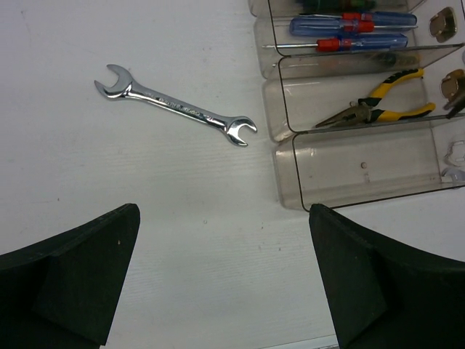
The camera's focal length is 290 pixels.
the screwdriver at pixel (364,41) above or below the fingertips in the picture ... above
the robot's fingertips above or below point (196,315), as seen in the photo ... above
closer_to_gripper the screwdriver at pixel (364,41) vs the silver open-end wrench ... silver open-end wrench
